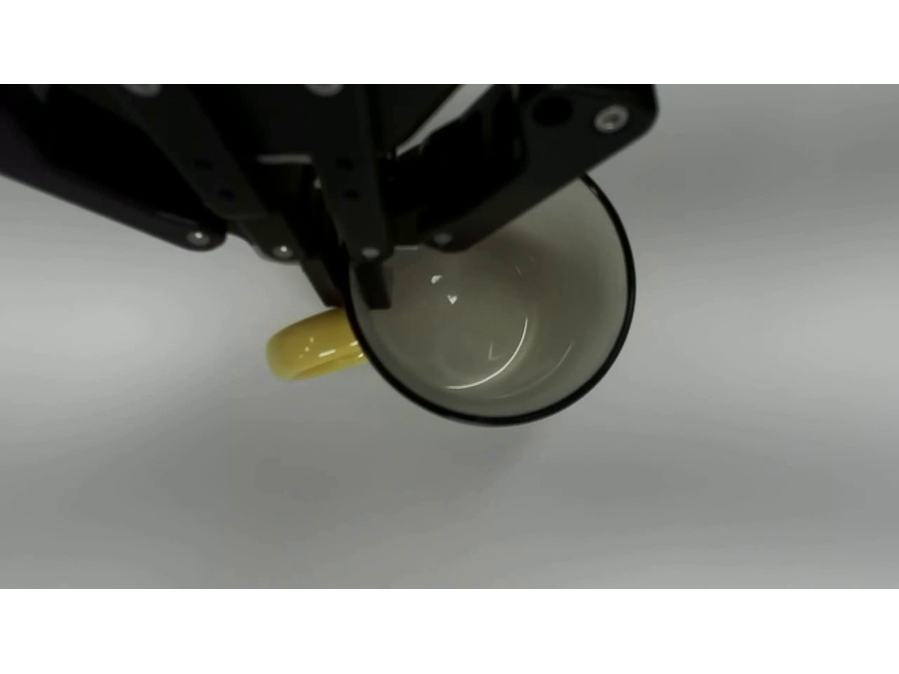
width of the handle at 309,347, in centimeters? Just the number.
2.1

